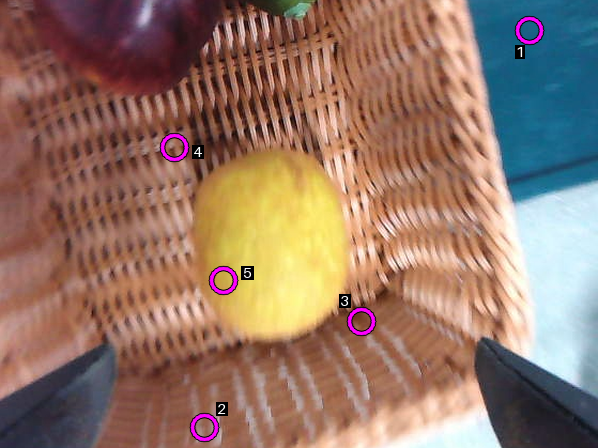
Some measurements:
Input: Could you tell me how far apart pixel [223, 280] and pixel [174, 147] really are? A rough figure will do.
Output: The direct distance between pixel [223, 280] and pixel [174, 147] works out to 7 centimetres.
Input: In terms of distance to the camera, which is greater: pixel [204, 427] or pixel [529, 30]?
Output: Comparing how far pixel [204, 427] and pixel [529, 30] are from the camera, the farther is pixel [529, 30].
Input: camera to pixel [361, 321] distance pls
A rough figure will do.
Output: Pixel [361, 321] is at a depth of 21 centimetres.
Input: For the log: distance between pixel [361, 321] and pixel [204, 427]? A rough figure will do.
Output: The vector from pixel [361, 321] to pixel [204, 427] has a length of 8 centimetres.
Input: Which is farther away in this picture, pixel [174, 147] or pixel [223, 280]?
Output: Of pixel [174, 147] and pixel [223, 280], the one with the larger depth is pixel [174, 147].
